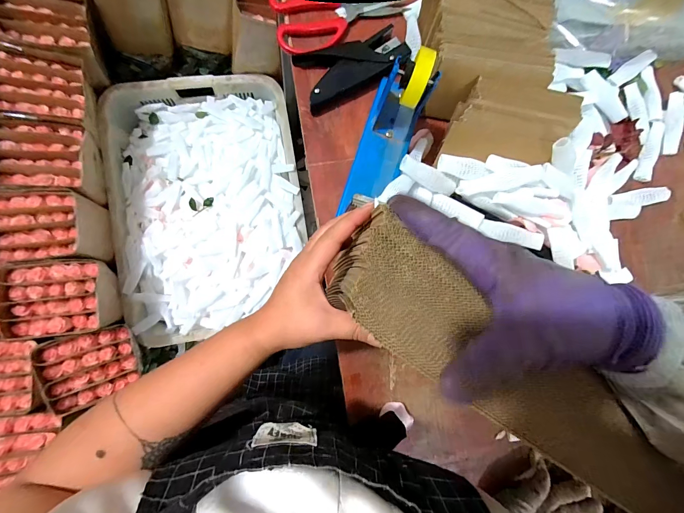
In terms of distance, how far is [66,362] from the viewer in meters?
0.646

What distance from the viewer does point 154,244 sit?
0.818 metres

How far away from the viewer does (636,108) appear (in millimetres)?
473

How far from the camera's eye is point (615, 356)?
178 millimetres

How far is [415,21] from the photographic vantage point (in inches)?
17.25

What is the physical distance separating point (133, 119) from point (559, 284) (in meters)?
1.091

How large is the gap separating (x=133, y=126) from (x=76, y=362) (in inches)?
25.12

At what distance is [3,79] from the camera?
63.7 cm

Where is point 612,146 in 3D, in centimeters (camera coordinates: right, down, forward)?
(39.4, -16.0, 46.6)

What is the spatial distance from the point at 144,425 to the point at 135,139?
0.886 meters

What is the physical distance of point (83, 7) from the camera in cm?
69.0

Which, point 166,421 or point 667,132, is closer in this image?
point 166,421

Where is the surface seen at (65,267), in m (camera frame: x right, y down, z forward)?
(-0.564, 0.022, 0.653)

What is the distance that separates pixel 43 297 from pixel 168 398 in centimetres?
60.9

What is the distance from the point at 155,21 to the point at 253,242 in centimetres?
59.1

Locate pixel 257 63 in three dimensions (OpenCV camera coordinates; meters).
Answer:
(-0.219, -0.499, 0.829)

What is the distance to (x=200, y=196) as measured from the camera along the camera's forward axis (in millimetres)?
833

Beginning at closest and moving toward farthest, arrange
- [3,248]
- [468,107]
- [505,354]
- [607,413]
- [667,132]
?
[505,354] → [607,413] → [468,107] → [667,132] → [3,248]

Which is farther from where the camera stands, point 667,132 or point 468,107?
point 667,132

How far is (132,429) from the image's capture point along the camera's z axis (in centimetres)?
23.9

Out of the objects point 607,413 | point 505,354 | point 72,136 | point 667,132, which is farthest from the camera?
point 72,136

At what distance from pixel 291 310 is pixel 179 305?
0.698 meters
